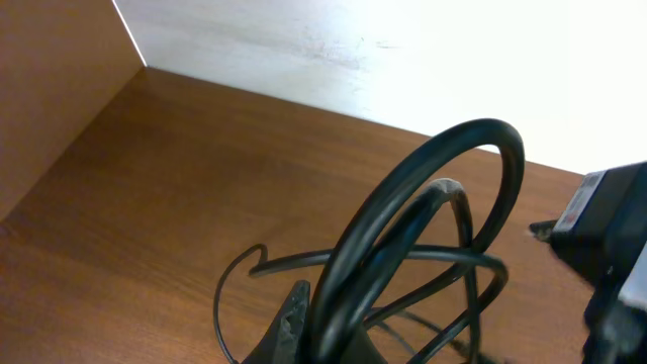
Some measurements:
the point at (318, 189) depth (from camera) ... 58.5 cm.
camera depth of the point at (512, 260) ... 53.0 cm.
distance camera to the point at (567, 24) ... 43.6 cm.
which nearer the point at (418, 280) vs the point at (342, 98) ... The point at (418, 280).
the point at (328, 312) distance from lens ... 7.1 cm.
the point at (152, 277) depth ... 48.7 cm.
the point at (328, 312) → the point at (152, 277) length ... 50.2 cm.
